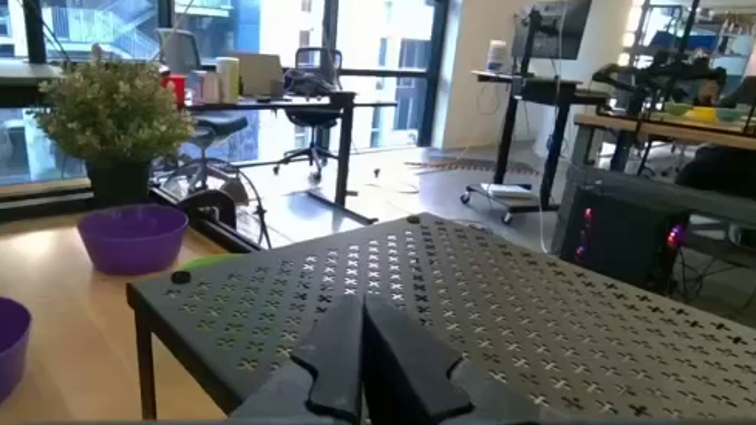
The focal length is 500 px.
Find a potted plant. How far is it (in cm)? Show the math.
Position in the image: (113, 119)
Edge pixels: (74, 157), (166, 88)
Size in pixels = sqrt((166 - 74)^2 + (157 - 88)^2) = 115 px
Actual size ≈ 14.3 cm
Distance = focal length * actual size / size in pixels = 500 * 14.3 / 115 = 62.2 cm
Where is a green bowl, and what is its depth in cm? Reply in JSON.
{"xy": [676, 110], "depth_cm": 252.5}
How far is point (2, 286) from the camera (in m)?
0.499
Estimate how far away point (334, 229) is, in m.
3.163
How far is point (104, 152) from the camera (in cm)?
61.4
